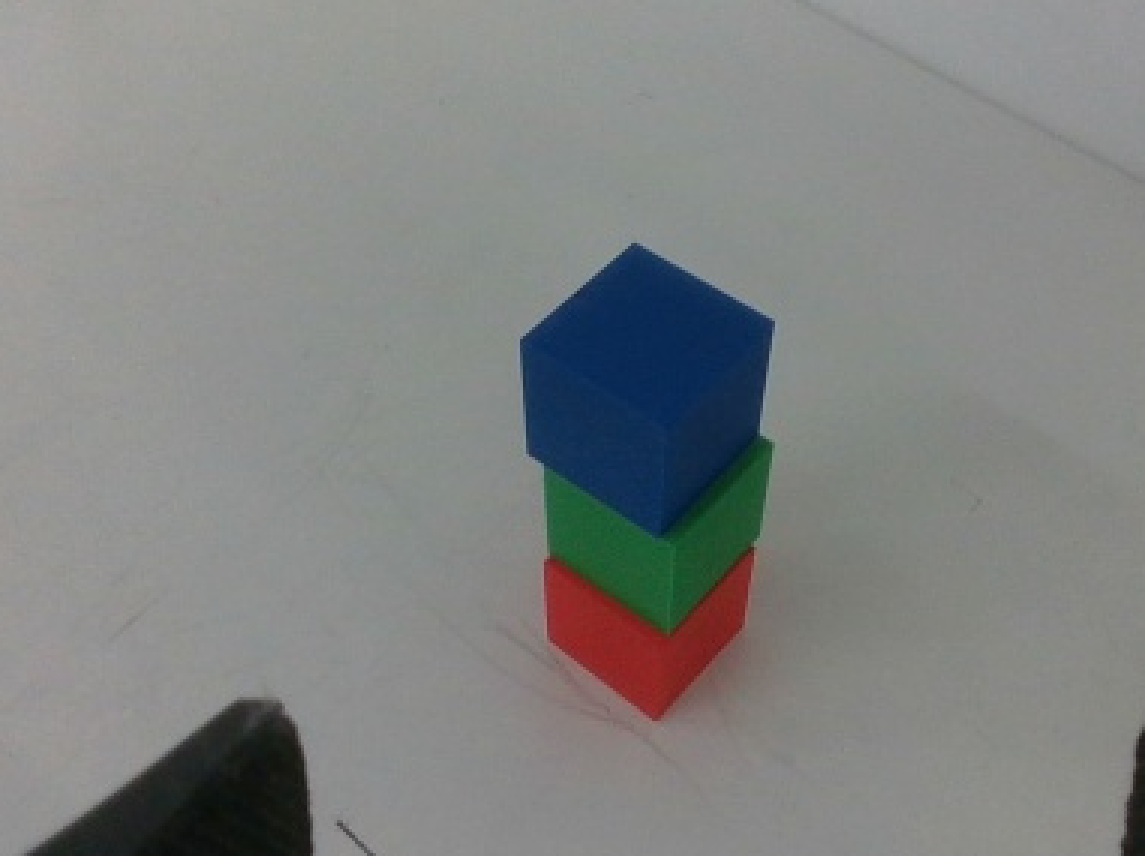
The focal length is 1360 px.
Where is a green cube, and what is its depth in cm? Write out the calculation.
Position in the image: (656, 569)
Edges: (560, 558), (759, 527)
Size in pixels = sqrt((759 - 560)^2 + (558 - 527)^2) = 201 px
True size: about 6.4 cm
Depth = focal length * true size / size in pixels = 1360 * 6.4 / 201 = 43.3 cm
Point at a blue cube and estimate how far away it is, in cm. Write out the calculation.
Position in the image: (647, 355)
Edges: (577, 482), (704, 285)
Size in pixels = sqrt((704 - 577)^2 + (482 - 285)^2) = 234 px
True size: about 6.7 cm
Depth = focal length * true size / size in pixels = 1360 * 6.7 / 234 = 38.9 cm
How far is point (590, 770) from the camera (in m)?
0.46
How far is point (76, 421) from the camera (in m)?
0.54
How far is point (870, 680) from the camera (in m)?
0.48
